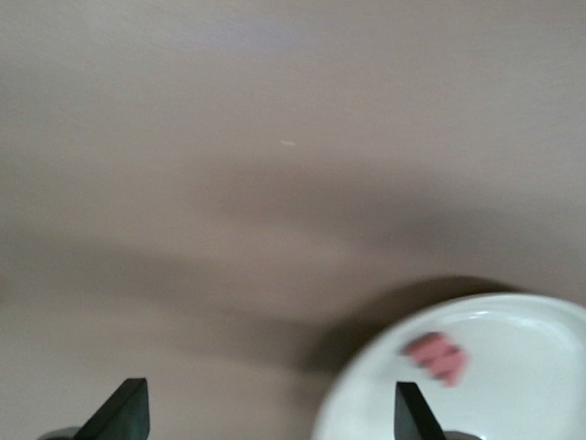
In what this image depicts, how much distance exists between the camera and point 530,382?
257 millimetres

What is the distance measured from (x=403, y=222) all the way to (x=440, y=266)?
35mm

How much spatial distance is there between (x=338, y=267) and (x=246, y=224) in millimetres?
57

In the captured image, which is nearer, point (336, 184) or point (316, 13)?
point (316, 13)

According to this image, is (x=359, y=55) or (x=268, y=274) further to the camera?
(x=268, y=274)

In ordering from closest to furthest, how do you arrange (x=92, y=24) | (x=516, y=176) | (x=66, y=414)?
(x=92, y=24)
(x=516, y=176)
(x=66, y=414)

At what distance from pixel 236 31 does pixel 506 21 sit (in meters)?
0.129

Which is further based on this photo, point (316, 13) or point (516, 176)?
point (516, 176)

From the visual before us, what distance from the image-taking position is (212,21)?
0.651 ft

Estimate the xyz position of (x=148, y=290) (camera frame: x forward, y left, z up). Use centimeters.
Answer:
(23.6, 8.1, -4.0)

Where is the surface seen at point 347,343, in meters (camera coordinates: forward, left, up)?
(0.249, -0.033, -0.074)

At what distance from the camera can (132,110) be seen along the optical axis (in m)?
0.208

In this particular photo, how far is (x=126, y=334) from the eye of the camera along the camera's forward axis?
0.797 feet

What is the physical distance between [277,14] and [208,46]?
3.6 cm

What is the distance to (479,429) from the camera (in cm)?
26.7

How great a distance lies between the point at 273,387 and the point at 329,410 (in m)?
0.039

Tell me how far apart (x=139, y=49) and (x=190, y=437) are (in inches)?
9.06

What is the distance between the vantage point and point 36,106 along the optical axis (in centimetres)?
20.7

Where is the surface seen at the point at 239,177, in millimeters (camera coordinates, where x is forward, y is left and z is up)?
(219, 27, 22)

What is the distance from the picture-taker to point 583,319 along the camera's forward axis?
22.5cm

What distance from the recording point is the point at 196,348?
247 mm

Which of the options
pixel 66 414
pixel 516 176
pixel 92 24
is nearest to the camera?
pixel 92 24

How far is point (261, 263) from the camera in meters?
0.233
